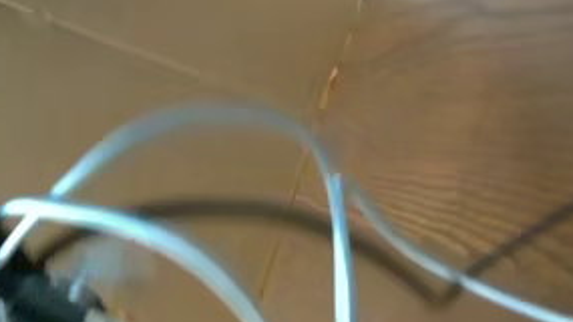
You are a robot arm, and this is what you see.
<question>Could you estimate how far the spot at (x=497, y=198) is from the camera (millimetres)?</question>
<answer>roughly 547 mm</answer>
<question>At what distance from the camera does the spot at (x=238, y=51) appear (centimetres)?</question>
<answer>roughly 95.0 cm</answer>
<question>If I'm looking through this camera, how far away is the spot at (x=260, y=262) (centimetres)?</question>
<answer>roughly 97.6 cm</answer>
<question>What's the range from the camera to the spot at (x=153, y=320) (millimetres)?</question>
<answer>roughly 930 mm</answer>
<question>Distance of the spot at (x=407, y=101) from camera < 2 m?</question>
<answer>yep</answer>
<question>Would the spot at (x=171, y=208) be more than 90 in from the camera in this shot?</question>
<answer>nope</answer>
